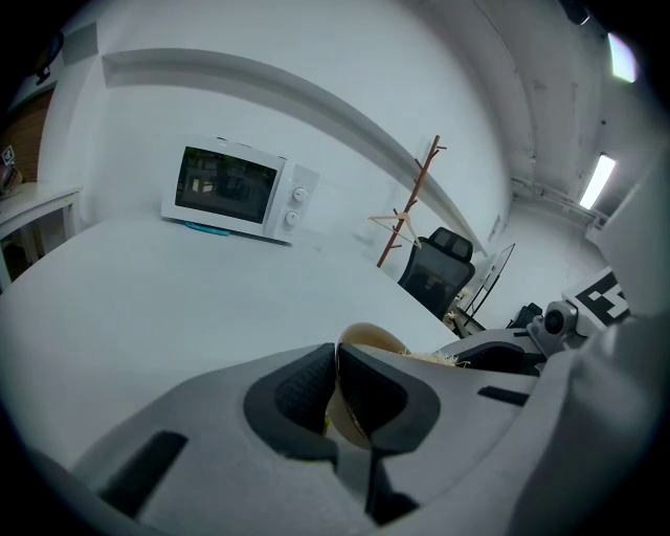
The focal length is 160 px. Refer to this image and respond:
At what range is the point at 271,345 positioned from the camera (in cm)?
18.5

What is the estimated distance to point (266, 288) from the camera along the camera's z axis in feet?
0.931

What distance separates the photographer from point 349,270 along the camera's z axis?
1.751 ft

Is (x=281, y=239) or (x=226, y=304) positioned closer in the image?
(x=226, y=304)

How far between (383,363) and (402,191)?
4.583 feet

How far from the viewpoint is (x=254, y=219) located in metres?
0.425

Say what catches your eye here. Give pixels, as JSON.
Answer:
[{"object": "thin bowl", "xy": [367, 338]}]

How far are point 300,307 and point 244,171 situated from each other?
383mm

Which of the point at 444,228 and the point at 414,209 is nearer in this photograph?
the point at 444,228

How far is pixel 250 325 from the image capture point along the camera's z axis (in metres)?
0.199

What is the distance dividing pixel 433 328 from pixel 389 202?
106.1cm

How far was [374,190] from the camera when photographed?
1.068 meters

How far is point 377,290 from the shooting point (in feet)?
1.564

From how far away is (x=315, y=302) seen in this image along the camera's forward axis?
308mm

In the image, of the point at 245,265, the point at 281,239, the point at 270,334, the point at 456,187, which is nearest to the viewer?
the point at 270,334

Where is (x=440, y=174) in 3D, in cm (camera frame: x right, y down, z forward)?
(89.5, -78.5, 107.8)

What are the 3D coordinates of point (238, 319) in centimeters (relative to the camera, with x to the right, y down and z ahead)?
(-13.5, 7.4, 19.7)

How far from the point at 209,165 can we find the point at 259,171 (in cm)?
13.5
